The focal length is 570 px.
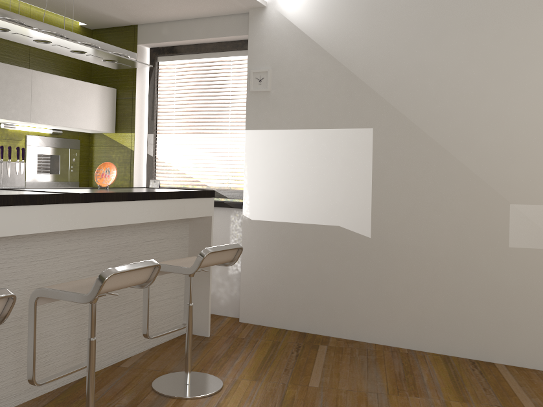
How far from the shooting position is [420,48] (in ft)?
14.0

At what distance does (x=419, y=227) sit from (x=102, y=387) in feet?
8.08

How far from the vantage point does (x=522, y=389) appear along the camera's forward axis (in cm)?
363

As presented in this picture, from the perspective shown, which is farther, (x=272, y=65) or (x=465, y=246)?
(x=272, y=65)

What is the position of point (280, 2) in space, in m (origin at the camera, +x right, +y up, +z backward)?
(0.08, 1.66, -4.70)

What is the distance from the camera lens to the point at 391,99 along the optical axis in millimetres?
4361

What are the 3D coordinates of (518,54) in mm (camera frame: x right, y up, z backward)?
(1694, 1024, -4002)

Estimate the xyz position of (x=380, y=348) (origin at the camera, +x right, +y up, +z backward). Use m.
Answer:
(0.81, -1.08, -4.36)

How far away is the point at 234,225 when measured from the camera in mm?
5068

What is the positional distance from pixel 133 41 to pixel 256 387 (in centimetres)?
356

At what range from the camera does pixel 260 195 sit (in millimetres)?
4831

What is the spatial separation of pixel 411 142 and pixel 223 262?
5.91 feet

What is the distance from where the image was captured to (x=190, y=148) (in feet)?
17.9

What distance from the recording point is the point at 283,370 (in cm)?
377

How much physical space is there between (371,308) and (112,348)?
1.96 meters

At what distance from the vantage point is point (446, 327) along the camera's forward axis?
4.26m

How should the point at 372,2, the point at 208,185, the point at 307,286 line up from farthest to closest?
the point at 208,185, the point at 307,286, the point at 372,2

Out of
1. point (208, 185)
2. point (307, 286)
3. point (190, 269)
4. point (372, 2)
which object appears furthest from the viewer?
point (208, 185)

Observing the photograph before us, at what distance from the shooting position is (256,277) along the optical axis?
16.0ft

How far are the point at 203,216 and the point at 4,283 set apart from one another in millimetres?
1776

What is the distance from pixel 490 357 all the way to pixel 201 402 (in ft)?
7.04

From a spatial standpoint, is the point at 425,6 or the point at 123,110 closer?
the point at 425,6

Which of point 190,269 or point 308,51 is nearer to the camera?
point 190,269
